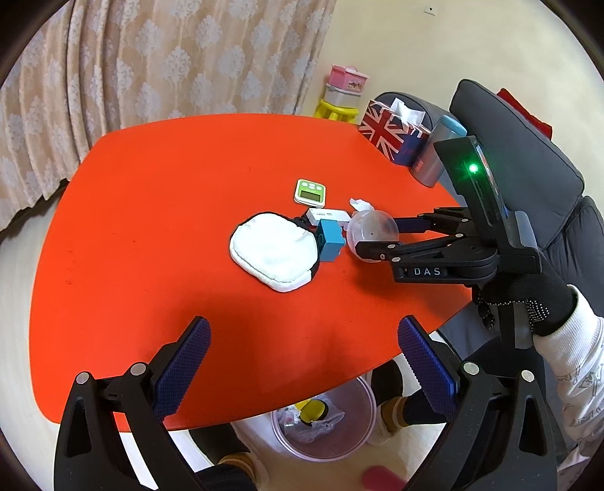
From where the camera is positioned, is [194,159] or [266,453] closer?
[194,159]

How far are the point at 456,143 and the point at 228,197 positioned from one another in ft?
0.797

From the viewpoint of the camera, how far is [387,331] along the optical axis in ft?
0.683

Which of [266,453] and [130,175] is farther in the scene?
[266,453]

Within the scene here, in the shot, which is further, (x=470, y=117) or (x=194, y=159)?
(x=470, y=117)

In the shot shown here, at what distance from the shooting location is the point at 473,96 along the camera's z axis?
0.643 m

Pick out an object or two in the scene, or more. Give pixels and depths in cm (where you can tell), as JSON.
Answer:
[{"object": "grey can", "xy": [428, 165], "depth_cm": 40.8}, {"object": "clear trash bin", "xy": [324, 422]}, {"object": "Union Jack tissue box", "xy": [392, 134], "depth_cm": 43.2}]

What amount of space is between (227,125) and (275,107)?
104.0 cm

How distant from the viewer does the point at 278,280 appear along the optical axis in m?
0.196

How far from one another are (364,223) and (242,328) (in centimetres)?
16.0

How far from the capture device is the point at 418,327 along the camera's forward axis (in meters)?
0.093

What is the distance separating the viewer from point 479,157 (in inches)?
4.32

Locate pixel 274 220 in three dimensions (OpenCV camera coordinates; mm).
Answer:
(-32, -37, 238)

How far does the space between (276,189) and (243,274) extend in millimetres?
138

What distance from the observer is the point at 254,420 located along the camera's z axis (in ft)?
1.582

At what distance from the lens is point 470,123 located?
28.54 inches

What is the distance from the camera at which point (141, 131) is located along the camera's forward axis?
324mm

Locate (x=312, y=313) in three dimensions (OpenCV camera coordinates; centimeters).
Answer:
(0.6, 5.1, 20.2)
